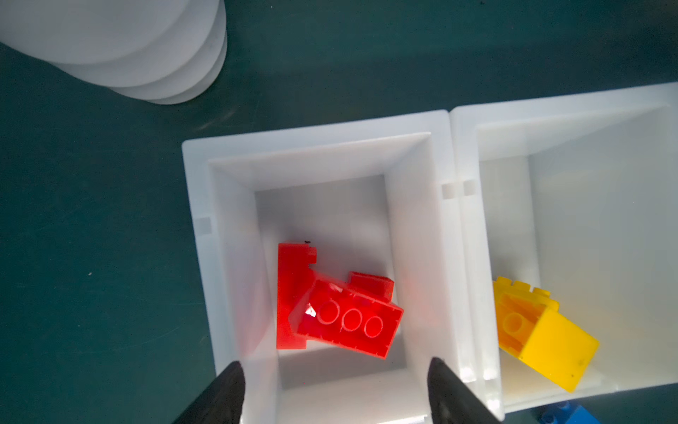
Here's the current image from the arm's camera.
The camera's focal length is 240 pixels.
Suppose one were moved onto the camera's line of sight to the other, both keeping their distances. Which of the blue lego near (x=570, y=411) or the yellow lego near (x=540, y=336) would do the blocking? the yellow lego
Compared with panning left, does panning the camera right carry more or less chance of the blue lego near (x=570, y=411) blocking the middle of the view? more
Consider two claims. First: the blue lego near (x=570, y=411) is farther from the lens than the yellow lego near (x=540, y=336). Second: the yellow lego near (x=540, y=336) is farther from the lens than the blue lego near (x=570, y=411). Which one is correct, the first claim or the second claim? the first claim
